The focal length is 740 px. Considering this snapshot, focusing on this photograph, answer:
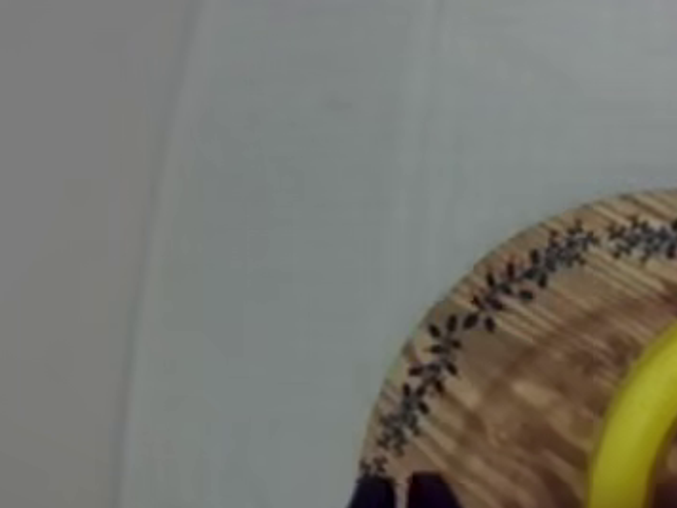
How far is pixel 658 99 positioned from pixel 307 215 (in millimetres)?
239

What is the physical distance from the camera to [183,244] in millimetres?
516

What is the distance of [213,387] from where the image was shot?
514 millimetres

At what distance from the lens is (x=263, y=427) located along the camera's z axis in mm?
492

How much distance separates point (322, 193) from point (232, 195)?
0.239 ft

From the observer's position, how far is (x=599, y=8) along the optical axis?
0.382m

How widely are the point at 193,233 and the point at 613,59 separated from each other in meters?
0.306

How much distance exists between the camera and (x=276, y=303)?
49.8 cm

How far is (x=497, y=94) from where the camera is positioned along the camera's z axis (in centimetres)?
42.2

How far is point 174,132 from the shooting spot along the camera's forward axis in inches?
20.16

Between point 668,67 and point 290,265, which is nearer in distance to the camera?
point 668,67

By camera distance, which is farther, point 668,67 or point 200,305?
point 200,305

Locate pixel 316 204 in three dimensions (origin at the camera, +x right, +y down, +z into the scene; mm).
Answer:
(-14, -33, 488)

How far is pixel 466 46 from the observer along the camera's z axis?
43.7 cm

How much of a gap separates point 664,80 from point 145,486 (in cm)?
42.7

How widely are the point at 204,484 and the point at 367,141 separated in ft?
0.866

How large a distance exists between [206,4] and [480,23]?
209 millimetres

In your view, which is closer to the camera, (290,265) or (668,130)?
(668,130)

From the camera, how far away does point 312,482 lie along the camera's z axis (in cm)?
46.2

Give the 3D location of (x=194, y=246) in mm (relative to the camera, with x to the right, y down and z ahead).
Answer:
(-102, -6, 520)

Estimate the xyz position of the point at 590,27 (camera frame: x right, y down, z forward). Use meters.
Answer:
(0.140, -0.130, 0.386)
